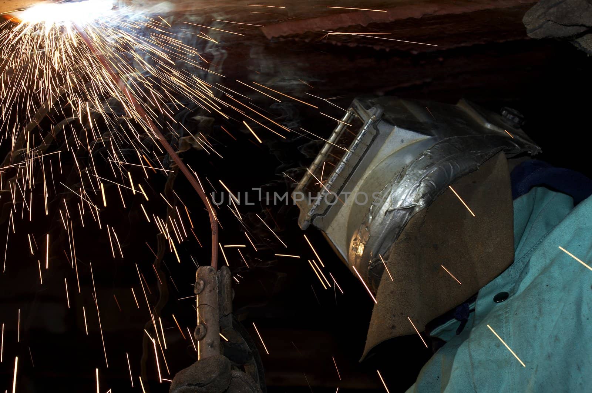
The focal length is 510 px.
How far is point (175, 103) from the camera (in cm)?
88.0
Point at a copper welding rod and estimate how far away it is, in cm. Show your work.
Pixel: (160, 139)
Edges: (76, 23), (217, 268)
Size in the image = sqrt((217 - 76)**2 + (268 - 23)**2) = 283 px
Physical size ~ 34.7 cm
Distance from the camera = focal length * physical size / size in the image = 510 * 34.7 / 283 = 62.5 cm
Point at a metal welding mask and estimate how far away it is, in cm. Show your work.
Pixel: (408, 187)
Edges: (365, 353), (445, 105)
Size in the image = sqrt((445 - 365)**2 + (353 - 105)**2) = 261 px
Physical size ~ 30.4 cm
Distance from the camera = focal length * physical size / size in the image = 510 * 30.4 / 261 = 59.4 cm
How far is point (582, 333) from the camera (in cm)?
46.1
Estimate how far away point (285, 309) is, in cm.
86.3
